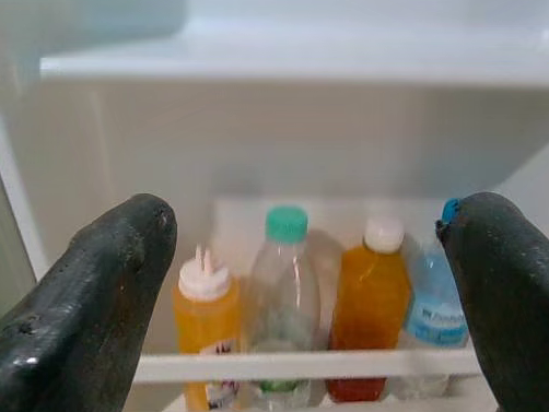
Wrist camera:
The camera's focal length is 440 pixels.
Is the yellow bottle near (205, 330) nearer to the point the photo was taken from than the surface at (163, 249)? Answer in JSON.
Answer:
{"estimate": false}
Are the camera and the surface at (423, 355) more than 77 centimetres apart? Answer in JSON.
Answer:
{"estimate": false}
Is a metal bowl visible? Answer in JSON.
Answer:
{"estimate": false}
What is the depth value of the orange bottle near (369, 307), in cm? Roughly is fine. Answer in JSON.
Answer:
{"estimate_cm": 36}
